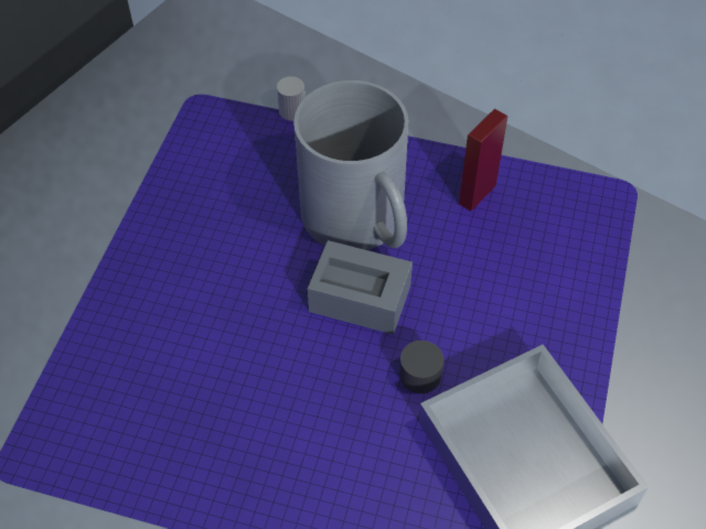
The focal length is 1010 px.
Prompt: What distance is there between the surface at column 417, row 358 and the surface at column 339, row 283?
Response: approx. 9.1 centimeters

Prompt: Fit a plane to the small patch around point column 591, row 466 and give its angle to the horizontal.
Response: approx. 0 deg

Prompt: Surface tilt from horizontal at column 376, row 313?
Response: approx. 90 deg

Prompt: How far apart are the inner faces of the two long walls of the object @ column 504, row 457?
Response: approx. 9.6 centimeters

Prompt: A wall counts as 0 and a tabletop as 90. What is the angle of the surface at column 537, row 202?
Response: approx. 90 deg

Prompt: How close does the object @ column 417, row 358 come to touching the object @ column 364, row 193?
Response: approx. 8.0 centimeters

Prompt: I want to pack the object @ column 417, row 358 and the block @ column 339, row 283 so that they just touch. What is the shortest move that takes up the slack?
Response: approx. 2.5 centimeters

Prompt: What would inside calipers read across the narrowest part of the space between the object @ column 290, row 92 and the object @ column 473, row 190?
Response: approx. 17.2 centimeters

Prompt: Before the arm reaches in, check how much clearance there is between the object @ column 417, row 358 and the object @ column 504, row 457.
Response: approx. 1.8 centimeters

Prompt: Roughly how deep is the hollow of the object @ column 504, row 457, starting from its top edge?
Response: approx. 2.5 centimeters

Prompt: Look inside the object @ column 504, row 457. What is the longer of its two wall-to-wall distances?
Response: approx. 11.9 centimeters

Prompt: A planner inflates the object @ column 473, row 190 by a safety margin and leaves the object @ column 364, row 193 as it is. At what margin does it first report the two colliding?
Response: approx. 4.8 centimeters

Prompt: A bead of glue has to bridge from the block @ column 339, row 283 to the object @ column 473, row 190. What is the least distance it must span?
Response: approx. 9.3 centimeters

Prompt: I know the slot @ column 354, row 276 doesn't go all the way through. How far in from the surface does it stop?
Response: approx. 1.1 centimeters

